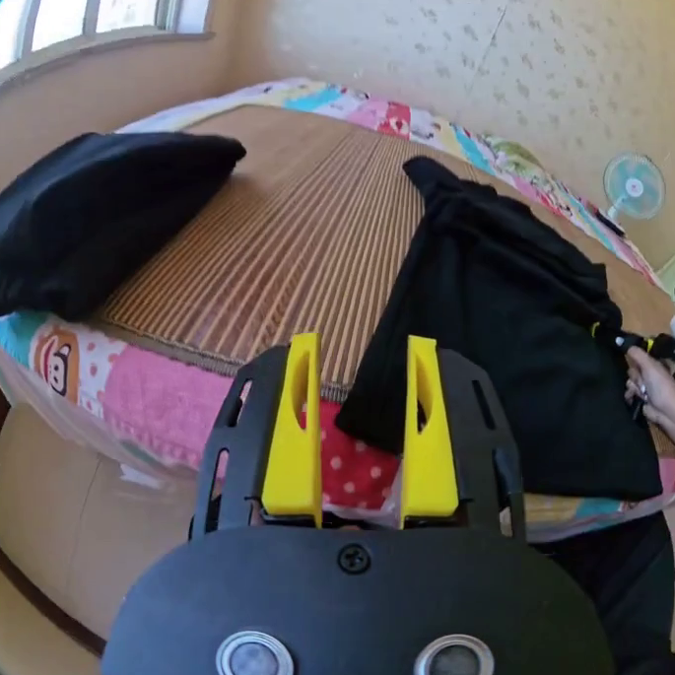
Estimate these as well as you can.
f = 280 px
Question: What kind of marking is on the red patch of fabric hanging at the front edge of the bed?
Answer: The red patch has pale polka dots on it.

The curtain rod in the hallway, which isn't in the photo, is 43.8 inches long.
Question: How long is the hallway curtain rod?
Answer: The hallway curtain rod is 43.8 inches long.

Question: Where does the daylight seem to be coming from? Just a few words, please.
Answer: The window at upper left

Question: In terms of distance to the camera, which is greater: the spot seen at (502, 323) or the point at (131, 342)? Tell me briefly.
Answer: the spot seen at (502, 323)

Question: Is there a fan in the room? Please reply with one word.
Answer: Yes

